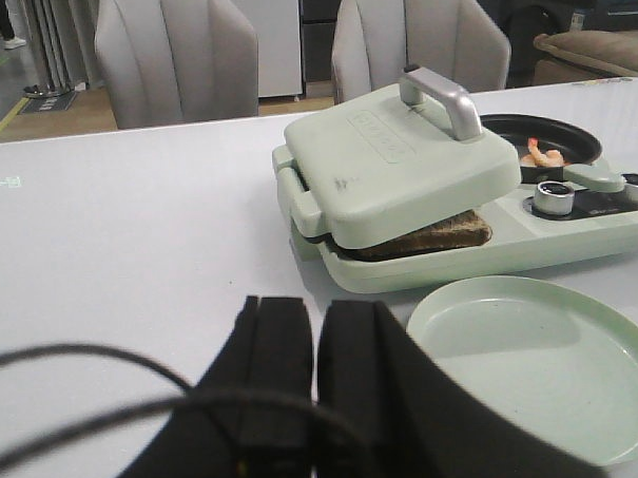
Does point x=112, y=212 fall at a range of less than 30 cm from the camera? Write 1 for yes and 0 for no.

0

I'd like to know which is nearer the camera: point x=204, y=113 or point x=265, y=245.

point x=265, y=245

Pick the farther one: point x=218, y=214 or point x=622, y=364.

point x=218, y=214

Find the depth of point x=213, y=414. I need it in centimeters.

7.6

